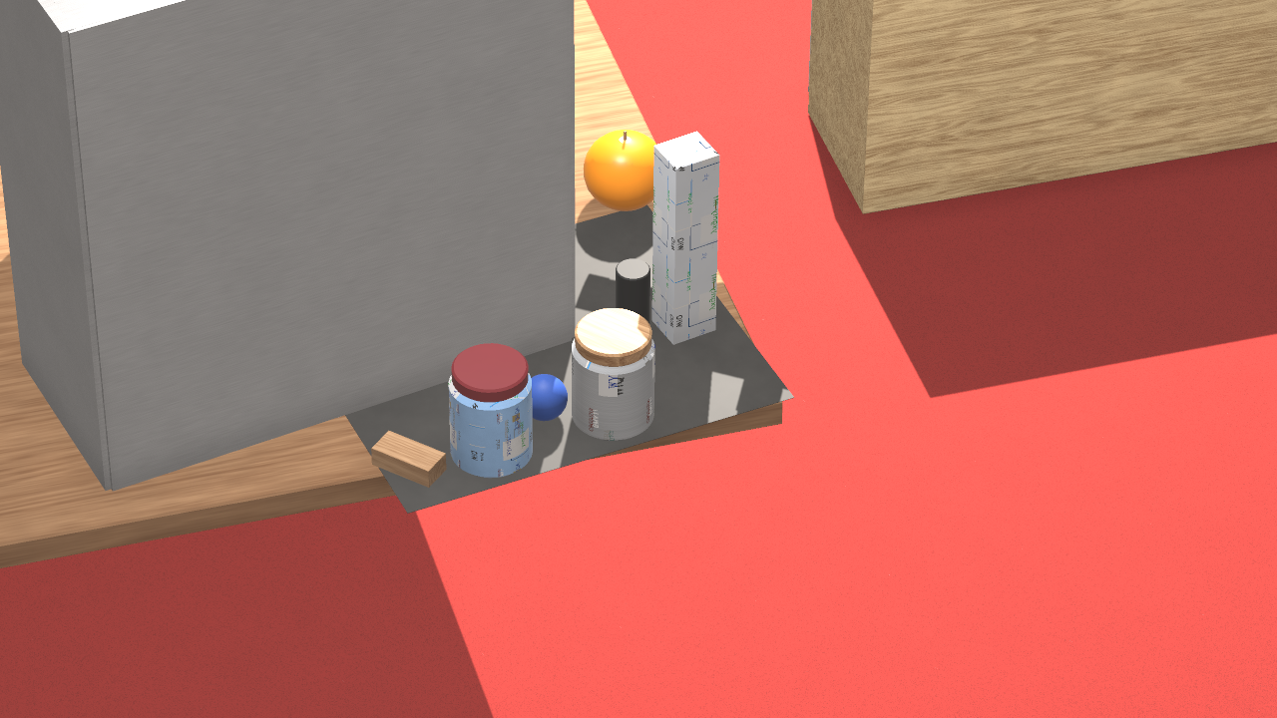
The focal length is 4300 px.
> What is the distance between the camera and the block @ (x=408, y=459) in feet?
about 12.6 feet
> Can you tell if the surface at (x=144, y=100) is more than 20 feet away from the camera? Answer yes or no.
no
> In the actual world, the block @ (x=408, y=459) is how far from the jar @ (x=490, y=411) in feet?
about 0.3 feet
